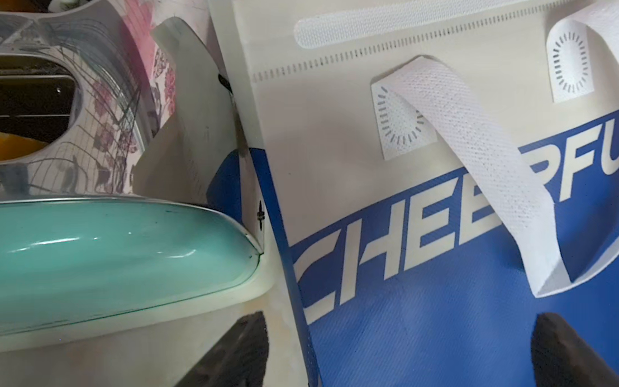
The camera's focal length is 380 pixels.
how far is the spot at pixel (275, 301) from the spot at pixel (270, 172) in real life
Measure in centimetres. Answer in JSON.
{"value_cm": 21.0}

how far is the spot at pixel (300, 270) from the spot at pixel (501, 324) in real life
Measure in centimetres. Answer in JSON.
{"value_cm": 9.2}

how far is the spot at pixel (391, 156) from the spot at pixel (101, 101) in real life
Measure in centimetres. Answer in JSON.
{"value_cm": 11.5}

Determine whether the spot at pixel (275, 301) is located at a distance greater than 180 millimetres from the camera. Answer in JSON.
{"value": true}

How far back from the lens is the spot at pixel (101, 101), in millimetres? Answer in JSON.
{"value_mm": 164}

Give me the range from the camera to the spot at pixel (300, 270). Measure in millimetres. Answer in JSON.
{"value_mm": 140}

